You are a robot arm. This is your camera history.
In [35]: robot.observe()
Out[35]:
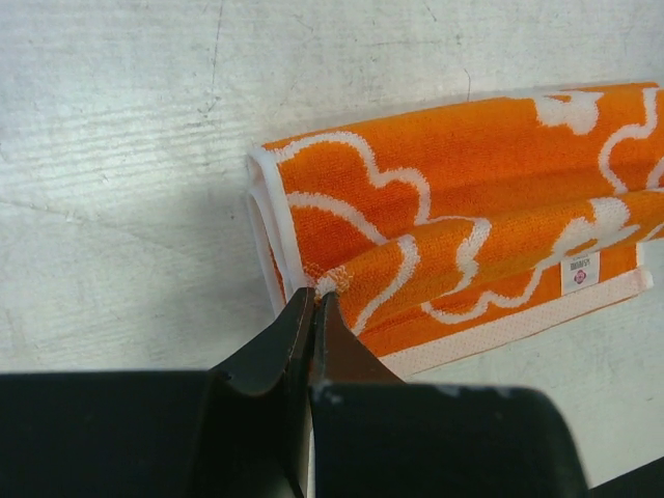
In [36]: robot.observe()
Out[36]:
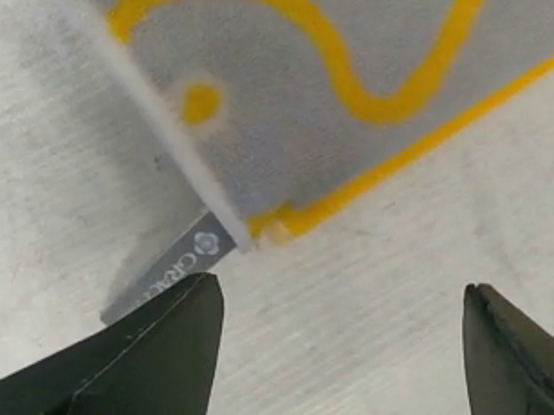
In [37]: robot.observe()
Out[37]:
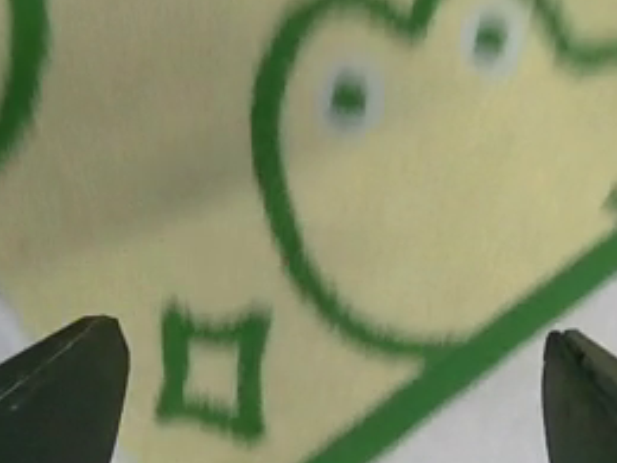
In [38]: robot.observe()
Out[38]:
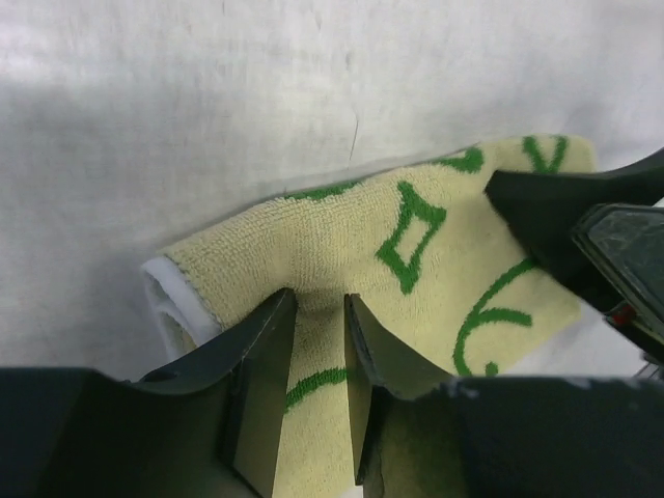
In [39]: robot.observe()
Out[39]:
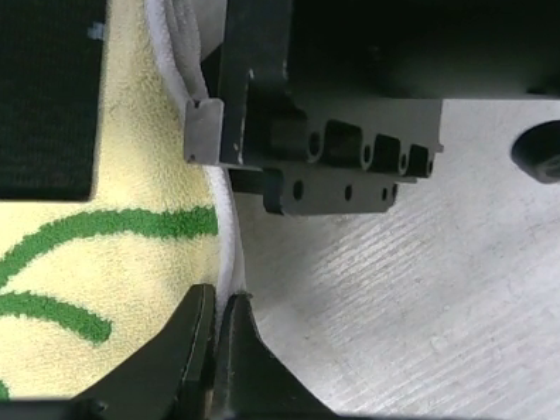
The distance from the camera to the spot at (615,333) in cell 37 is 12.2 inches.
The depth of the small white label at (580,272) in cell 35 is 10.0 inches.
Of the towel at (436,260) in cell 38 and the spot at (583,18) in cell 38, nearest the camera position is the towel at (436,260) in cell 38.
